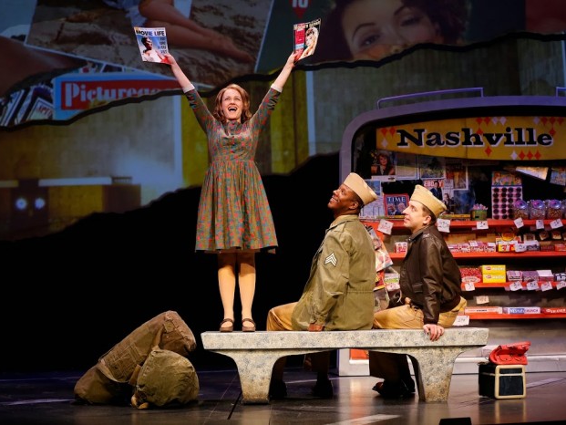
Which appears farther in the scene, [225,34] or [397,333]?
[225,34]

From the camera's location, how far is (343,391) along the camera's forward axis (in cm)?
1073

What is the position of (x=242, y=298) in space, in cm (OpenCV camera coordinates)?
(-24, 52, 962)

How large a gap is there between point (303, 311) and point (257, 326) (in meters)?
5.19

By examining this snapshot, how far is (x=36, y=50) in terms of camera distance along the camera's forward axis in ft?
47.2

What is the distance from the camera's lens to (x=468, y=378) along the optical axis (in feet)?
40.2

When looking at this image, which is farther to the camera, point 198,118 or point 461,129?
point 461,129

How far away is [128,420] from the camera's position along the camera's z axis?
8.09m

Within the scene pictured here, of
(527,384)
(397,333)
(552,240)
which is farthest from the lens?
(552,240)

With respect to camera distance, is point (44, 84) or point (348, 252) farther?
point (44, 84)

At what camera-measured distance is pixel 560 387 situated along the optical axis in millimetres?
10729

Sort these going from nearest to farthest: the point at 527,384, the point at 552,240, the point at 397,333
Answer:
the point at 397,333, the point at 527,384, the point at 552,240

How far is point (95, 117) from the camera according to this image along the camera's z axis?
14.3m

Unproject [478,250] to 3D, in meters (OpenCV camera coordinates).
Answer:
(1.62, 0.31, 13.22)

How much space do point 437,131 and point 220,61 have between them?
2.24 metres

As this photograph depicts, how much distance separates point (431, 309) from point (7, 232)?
5.90m

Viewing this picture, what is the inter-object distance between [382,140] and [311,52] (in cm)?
421

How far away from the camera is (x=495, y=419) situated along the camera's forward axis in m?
7.71

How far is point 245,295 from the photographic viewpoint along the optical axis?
31.5 feet

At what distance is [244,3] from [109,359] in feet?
19.1

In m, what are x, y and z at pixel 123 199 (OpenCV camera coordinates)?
(-1.42, -0.12, 14.21)

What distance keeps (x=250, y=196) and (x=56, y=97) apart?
5262 mm

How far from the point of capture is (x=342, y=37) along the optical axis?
14.5 metres
